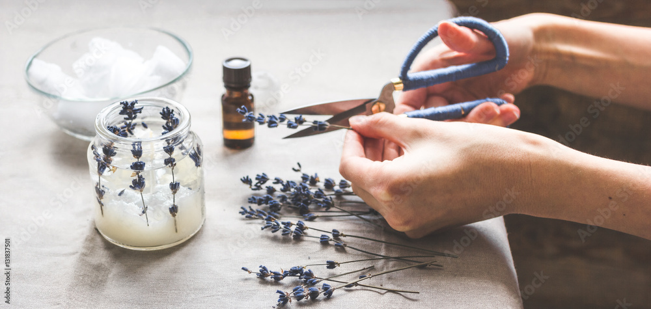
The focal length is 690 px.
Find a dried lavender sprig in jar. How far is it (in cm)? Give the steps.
Location: (170, 160)
Endpoints: (166, 107), (176, 231)
Span in the image = √((176 - 166)² + (231 - 107)²) = 124 px
True span ≈ 8.7 cm
Depth = focal length · true span / span in the image = 690 · 8.7 / 124 = 48.4 cm
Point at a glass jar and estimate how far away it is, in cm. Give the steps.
Location: (147, 174)
Endpoints: (140, 97), (153, 248)
Span in the image = √((153 - 140)² + (248 - 97)²) = 152 px
True span ≈ 10.4 cm
Depth = focal length · true span / span in the image = 690 · 10.4 / 152 = 47.2 cm
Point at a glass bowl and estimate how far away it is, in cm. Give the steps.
Location: (105, 72)
Endpoints: (32, 89), (191, 51)
Span in the image = √((191 - 32)² + (89 - 51)²) = 163 px
True span ≈ 13.7 cm
Depth = focal length · true span / span in the image = 690 · 13.7 / 163 = 58.0 cm
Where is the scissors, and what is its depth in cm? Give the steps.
Location: (416, 83)
Endpoints: (285, 138), (508, 48)
Span in the image = √((508 - 285)² + (138 - 48)²) = 240 px
True span ≈ 19.6 cm
Depth = focal length · true span / span in the image = 690 · 19.6 / 240 = 56.4 cm
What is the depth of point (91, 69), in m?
0.577
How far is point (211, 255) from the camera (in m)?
0.480
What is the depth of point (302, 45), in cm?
72.5
